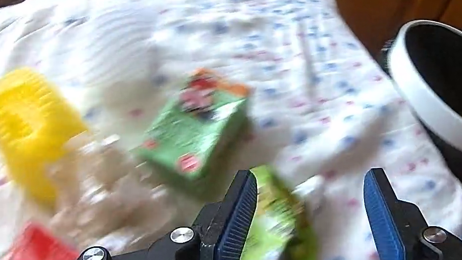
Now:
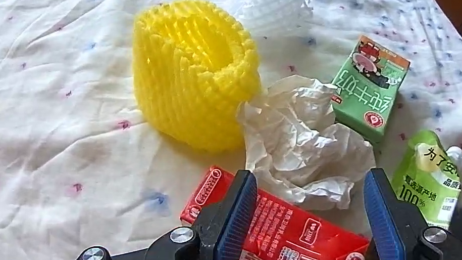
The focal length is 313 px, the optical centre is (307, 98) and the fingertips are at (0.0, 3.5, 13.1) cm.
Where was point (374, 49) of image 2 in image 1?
[209, 80]
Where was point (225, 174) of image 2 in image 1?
[41, 228]
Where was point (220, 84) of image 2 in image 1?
[28, 147]
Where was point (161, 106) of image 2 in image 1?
[13, 167]
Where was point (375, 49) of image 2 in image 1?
[208, 82]
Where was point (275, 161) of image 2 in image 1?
[76, 215]
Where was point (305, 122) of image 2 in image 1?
[95, 176]
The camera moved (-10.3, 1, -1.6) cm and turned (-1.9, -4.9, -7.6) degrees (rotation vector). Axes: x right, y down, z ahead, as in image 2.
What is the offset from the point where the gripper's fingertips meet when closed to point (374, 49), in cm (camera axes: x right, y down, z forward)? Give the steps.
Same point in image 1: (209, 80)
Lens distortion: small
With the camera's turn undone = (209, 80) rotated by (1.9, 4.9, 7.6) degrees = (241, 59)
Disparity in x = 241 − 374 = -133 px
Pixels from centre = 241 − 307 = -66 px
Depth = (focal length × move right − pixels from centre × move ahead) / disparity = (313 × (-10.3) − (-66) × (-1.6)) / (-133) = (-3223.9 − 105.6) / (-133) = -3329.5 / (-133) = 25.0 cm
Right of the camera ≈ 5.5 cm
Down from the camera ≈ -4.0 cm
From the fingertips = (right, down, depth) − fingertips = (5.5, -4.0, 25.0) − (0.0, 3.5, 13.1) = (5.5, -7.5, 11.9) cm
Would closing now pinch that exact spot? no
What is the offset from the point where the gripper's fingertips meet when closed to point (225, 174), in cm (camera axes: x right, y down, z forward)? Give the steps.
Same point in image 1: (41, 228)
Lens distortion: too large to triangulate
Estimated depth ≈ 13.6 cm
Right of the camera ≈ -3.7 cm
Down from the camera ≈ 3.5 cm
From the fingertips = (right, down, depth) − fingertips = (-3.7, 3.5, 13.6) − (0.0, 3.5, 13.1) = (-3.7, 0.0, 0.5) cm
Would closing now pinch that exact spot? maybe
